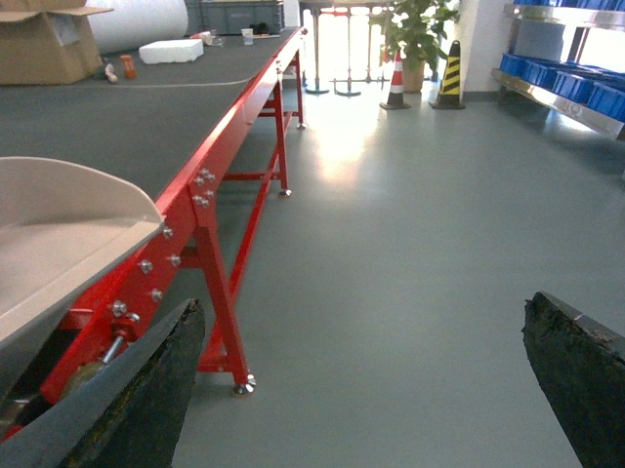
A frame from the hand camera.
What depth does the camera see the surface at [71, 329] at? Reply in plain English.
The surface at [71, 329] sits about 44.7 centimetres away.
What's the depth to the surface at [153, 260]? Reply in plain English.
Estimated at 56.7 centimetres.
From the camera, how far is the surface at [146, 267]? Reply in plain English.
The surface at [146, 267] sits about 53.9 centimetres away.
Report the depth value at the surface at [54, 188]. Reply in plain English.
Estimated at 34.9 centimetres.
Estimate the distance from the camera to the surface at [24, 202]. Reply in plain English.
It's roughly 35.2 centimetres from the lens.
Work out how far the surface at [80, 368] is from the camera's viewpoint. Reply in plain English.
It's about 40.3 centimetres away.
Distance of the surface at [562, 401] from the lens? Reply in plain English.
It's about 8.7 centimetres away.
